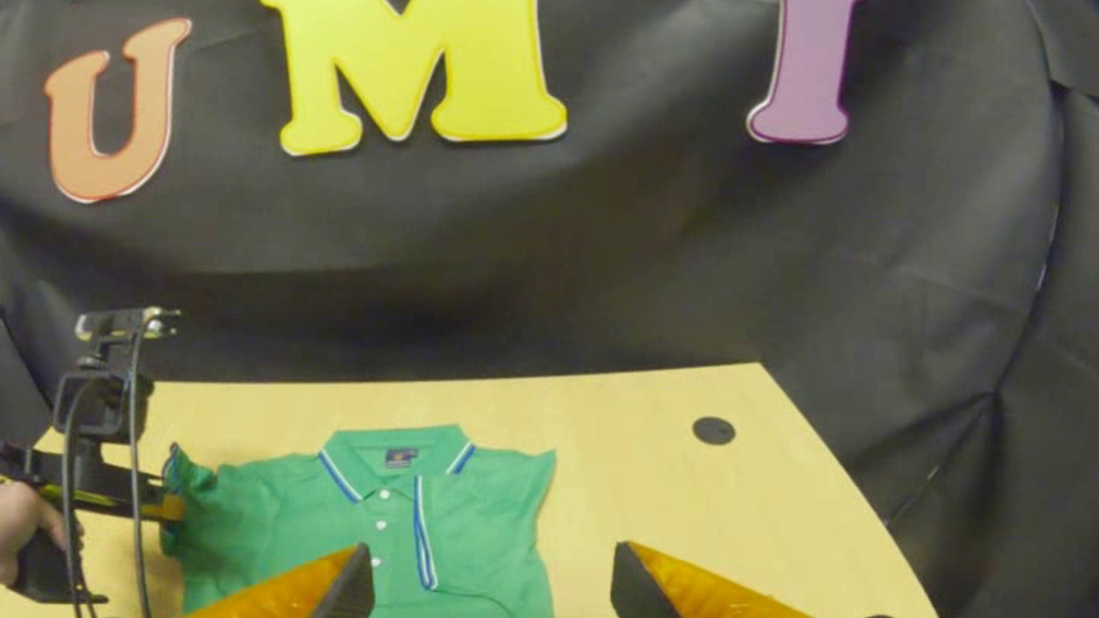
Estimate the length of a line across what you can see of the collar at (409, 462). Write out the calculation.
Actual size ≈ 15.1 cm
Edge pixels: (324, 467), (468, 459)
Size in pixels = √((468 - 324)² + (467 - 459)²) = 144 px
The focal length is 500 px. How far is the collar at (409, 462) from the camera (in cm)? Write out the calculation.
Depth = focal length · actual size / size in pixels = 500 · 15.1 / 144 = 52.4 cm
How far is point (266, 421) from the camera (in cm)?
58.7
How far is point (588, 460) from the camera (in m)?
0.51
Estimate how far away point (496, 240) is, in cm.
59.5
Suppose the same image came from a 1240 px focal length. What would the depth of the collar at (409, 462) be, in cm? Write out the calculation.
Depth = focal length · actual size / size in pixels = 1240 · 15.1 / 144 = 130.0 cm
